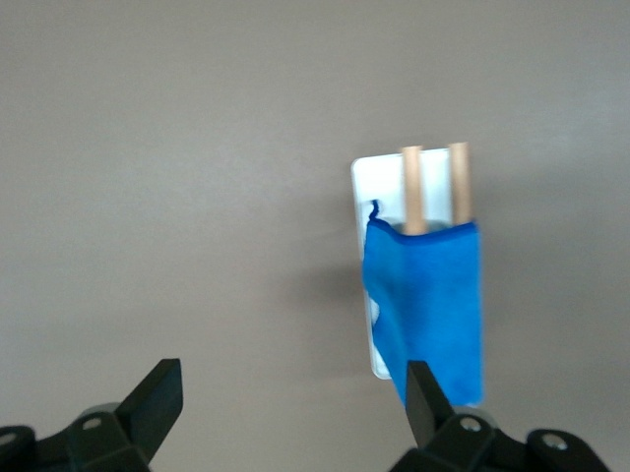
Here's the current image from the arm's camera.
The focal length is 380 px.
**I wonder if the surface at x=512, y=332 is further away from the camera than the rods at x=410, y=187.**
yes

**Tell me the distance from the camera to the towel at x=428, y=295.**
around 288mm

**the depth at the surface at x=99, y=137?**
around 412mm

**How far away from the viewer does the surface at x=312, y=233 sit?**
around 414mm

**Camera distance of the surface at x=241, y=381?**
around 443mm

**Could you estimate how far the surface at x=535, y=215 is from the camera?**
around 398mm

